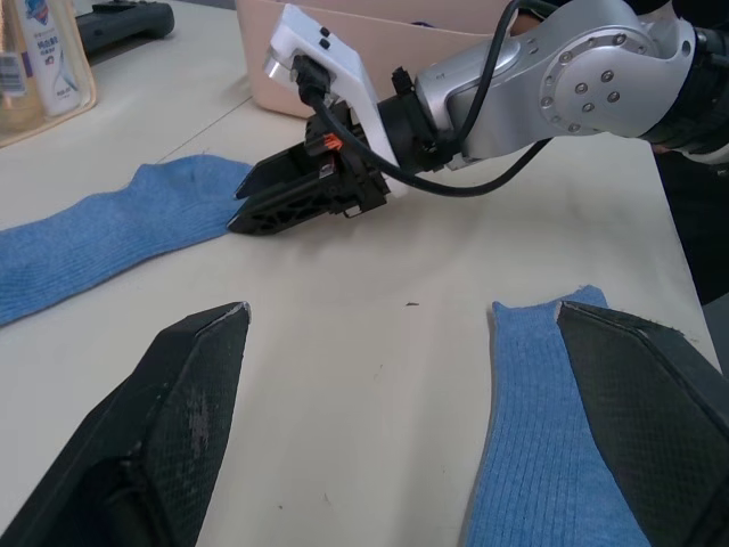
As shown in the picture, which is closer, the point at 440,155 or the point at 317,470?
the point at 317,470

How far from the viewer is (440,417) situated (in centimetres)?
19.7

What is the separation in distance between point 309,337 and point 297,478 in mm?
70

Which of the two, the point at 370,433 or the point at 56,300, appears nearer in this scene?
the point at 370,433

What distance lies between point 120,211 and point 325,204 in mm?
133

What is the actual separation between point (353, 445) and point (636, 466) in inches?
5.05

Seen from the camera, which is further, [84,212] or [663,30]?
[84,212]

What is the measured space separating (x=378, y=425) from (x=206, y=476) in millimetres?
127

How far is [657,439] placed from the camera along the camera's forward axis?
0.068 metres

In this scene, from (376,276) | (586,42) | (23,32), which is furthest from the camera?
(23,32)

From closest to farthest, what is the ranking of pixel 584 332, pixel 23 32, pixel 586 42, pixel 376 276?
1. pixel 584 332
2. pixel 586 42
3. pixel 376 276
4. pixel 23 32

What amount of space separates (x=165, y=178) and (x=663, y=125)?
30.4 cm

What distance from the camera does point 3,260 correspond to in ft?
0.801

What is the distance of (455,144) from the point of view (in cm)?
24.0

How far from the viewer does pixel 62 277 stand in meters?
0.242

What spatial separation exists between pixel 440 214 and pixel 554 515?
0.654 feet

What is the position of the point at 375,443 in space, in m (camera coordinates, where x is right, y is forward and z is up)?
(0.004, 0.186, -0.071)

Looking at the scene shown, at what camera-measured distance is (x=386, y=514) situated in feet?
0.544

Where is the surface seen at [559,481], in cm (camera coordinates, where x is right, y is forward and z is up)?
(7.5, 17.2, -8.1)

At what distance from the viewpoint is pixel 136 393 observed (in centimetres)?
6.2

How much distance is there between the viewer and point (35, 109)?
36.9 centimetres

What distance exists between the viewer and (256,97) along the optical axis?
1.385 feet

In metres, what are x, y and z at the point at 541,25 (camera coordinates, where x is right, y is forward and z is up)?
(0.089, 0.224, 0.125)
